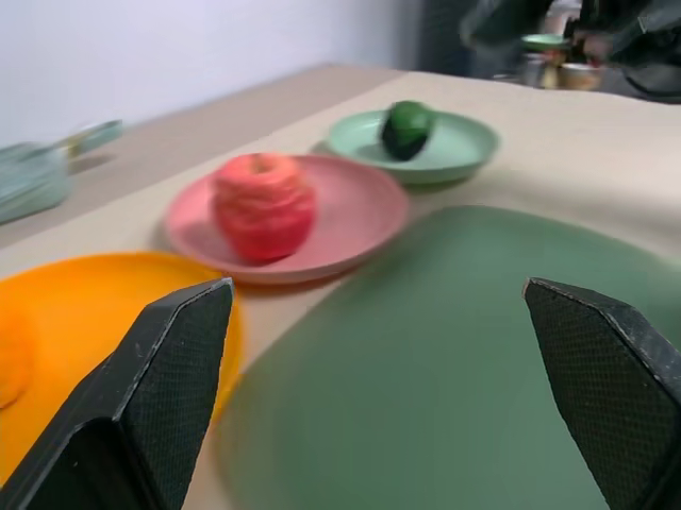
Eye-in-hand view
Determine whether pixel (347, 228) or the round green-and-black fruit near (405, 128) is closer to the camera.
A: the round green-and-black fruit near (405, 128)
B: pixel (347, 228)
B
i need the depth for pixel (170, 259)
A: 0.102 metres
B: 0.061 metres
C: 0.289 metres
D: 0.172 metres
C
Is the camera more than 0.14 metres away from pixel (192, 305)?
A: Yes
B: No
B
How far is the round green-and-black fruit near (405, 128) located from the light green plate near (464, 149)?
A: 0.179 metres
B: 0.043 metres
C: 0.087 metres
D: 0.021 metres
C
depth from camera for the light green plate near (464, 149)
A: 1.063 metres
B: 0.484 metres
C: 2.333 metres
B
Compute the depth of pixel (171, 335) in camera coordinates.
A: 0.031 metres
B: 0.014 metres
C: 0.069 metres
C
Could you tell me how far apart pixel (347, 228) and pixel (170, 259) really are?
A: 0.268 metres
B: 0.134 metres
B
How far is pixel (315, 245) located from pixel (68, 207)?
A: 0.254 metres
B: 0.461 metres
A
